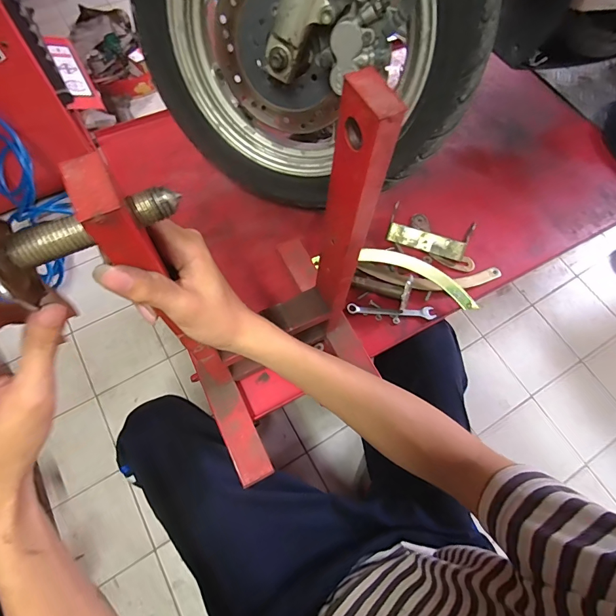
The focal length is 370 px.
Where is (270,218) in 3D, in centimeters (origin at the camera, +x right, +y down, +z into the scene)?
(-6.3, -15.2, 63.7)

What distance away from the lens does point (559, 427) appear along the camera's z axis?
3.342ft

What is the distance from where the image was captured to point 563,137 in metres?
0.73

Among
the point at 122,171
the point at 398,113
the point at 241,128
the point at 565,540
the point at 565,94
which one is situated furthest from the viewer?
the point at 565,94

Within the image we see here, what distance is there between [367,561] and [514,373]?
0.78 metres

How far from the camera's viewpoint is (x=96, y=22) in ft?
5.40

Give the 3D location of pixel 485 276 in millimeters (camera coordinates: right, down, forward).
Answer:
(291, -51, 615)

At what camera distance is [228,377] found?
47.9 cm

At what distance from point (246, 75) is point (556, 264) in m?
1.19

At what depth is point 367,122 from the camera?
0.21 m

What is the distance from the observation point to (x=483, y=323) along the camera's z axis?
112.4 centimetres

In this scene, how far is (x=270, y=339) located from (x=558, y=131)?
76.8 cm

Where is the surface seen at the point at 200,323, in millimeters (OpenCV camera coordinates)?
(-74, 11, 258)

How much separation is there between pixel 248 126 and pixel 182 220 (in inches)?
8.39

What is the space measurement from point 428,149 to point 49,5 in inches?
85.08

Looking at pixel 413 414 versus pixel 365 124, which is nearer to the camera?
pixel 365 124

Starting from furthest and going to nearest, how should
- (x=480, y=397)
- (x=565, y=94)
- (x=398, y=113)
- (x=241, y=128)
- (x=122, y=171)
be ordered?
(x=480, y=397) > (x=565, y=94) > (x=122, y=171) > (x=241, y=128) > (x=398, y=113)

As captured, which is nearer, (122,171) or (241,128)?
(241,128)

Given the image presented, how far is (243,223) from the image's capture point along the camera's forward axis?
660 millimetres

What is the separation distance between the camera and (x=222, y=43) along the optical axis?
46.4 centimetres

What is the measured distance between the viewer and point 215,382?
0.48m

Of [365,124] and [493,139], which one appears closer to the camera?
[365,124]

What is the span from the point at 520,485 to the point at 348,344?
262 millimetres
